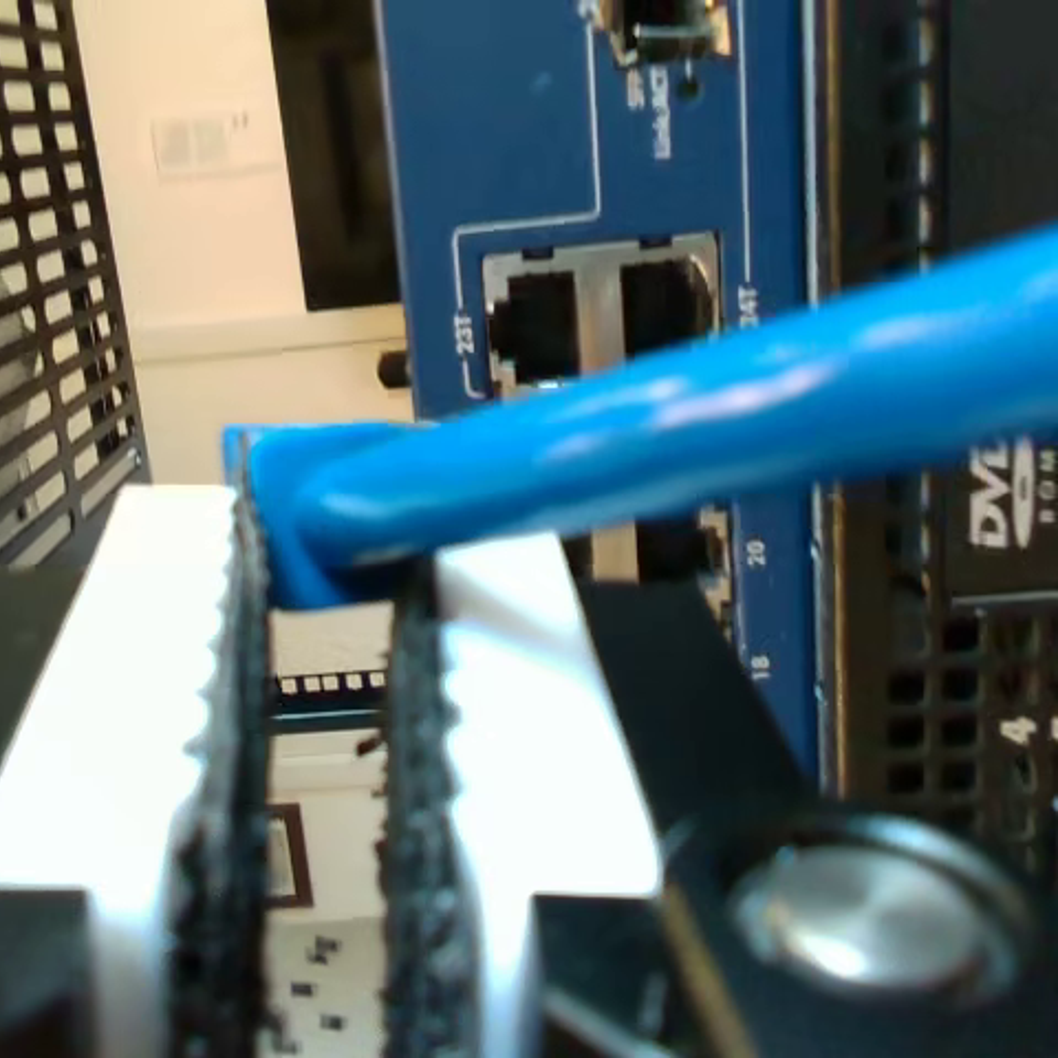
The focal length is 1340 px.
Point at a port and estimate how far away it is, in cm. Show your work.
Pixel: (633, 38)
Edges: (607, 33), (728, 33)
Apparent span = 728 - 607 = 121 px
Actual span ≈ 1.3 cm
Distance from the camera = focal length * actual span / apparent span = 1340 * 1.3 / 121 = 14.4 cm
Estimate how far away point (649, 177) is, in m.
0.154
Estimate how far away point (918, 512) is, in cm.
15.3
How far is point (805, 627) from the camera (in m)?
0.169
